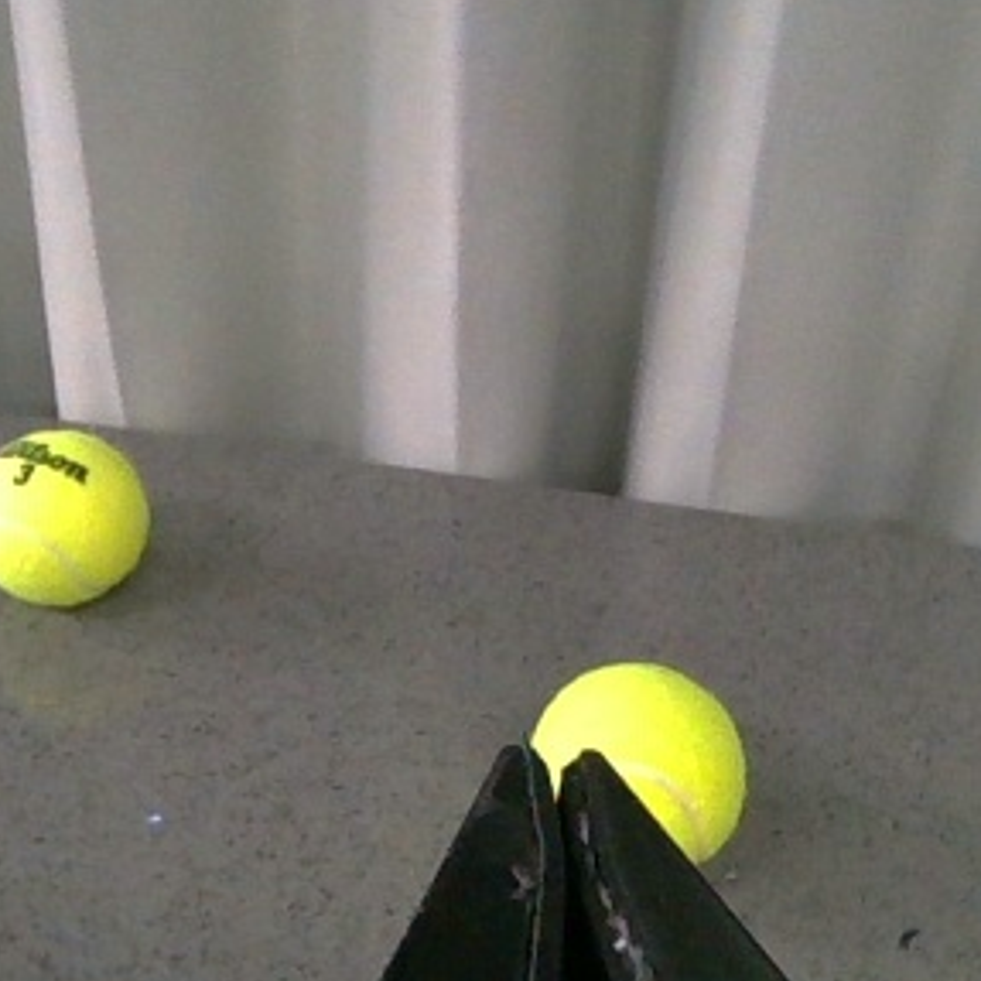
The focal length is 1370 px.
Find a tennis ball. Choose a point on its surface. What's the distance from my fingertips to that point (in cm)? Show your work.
Where the fingertips would meet: at (518, 787), depth ≈ 10.0 cm
Tennis ball: at (651, 719), depth ≈ 40.8 cm
Forward = object depth - fingertip depth = 40.8 - 10.0 = 30.8 cm
Right of the fingertips ≈ 6.4 cm
Down from the fingertips ≈ 4.9 cm
Distance = √(forward² + right² + down²) = √(30.8² + 6.4² + 4.9²) = 31.8 cm
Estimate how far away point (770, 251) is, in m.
0.541
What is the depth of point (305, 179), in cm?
60.2
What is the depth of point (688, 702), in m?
0.417
